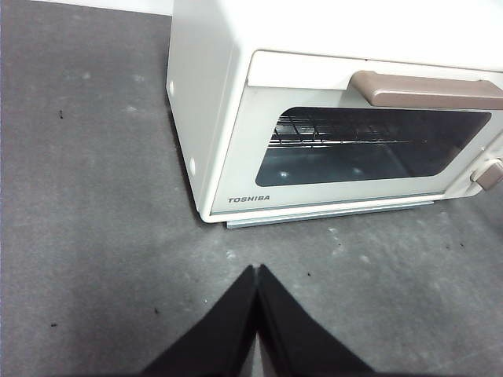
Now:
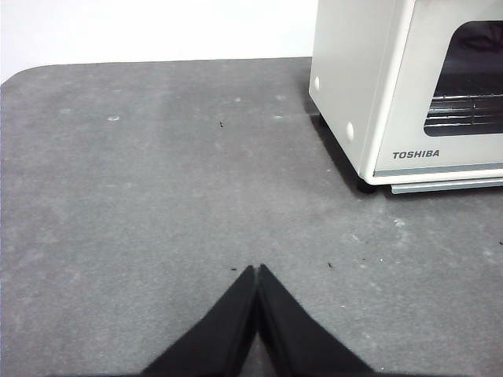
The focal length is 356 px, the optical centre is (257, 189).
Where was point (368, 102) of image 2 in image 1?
[205, 153]
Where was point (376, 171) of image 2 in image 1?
[212, 212]
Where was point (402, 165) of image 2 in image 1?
[236, 207]
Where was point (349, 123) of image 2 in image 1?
[192, 159]
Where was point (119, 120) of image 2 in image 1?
out of view
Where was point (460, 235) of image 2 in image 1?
[279, 267]
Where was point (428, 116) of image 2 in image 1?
[258, 173]
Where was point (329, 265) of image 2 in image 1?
[156, 311]
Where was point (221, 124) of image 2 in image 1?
[60, 114]
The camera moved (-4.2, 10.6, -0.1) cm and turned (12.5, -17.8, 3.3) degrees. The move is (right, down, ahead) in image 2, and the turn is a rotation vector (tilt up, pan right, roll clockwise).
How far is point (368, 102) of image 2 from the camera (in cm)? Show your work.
Same point in image 1: (205, 153)
Lens distortion: small
Corrected for the turn = (205, 153) rotated by (-12.5, 17.8, -3.3) degrees = (317, 231)
Shift in y = 231 - 102 = 129 px
Pixels from centre = 231 - 189 = 42 px
Depth = (focal length × move down - pixels from centre × move ahead) / shift = (356 × 10.6 - 42 × (-0.1)) / 129 = (3773.6 - (-4.2)) / 129 = 3777.8 / 129 = 29.3 cm
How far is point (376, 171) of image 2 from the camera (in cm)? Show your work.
Same point in image 1: (212, 212)
Lens distortion: small
Corrected for the turn = (212, 212) rotated by (-12.5, 17.8, -3.3) degrees = (328, 293)
Shift in y = 293 - 171 = 122 px
Pixels from centre = 293 - 189 = 104 px
Depth = (focal length × move down - pixels from centre × move ahead) / shift = (356 × 10.6 - 104 × (-0.1)) / 122 = (3773.6 - (-10.4)) / 122 = 3784 / 122 = 31.0 cm
